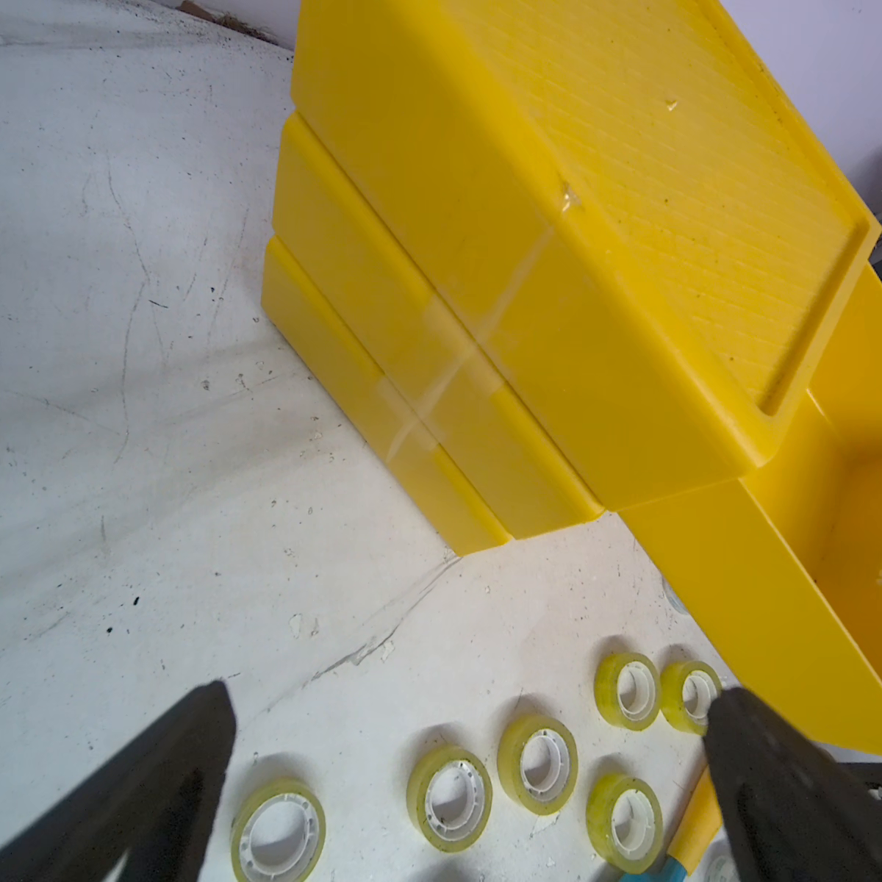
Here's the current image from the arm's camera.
(1) The gripper needs to line up with the yellow roll at (539, 788); what side-to-side move does that take in millimetres? A rough figure will do. Reply in plain English.
Solution: Maybe 39mm to the right.
(2) If the gripper moves 49mm in the direction it points, is it still short of the yellow roll at (539, 788), or not?
Solution: yes
(3) My hand camera: how far up or down to the yellow roll at (539, 788) from my aim in millimetres? A rough figure will do. Reply in plain English.
Solution: The yellow roll at (539, 788) is 231mm down.
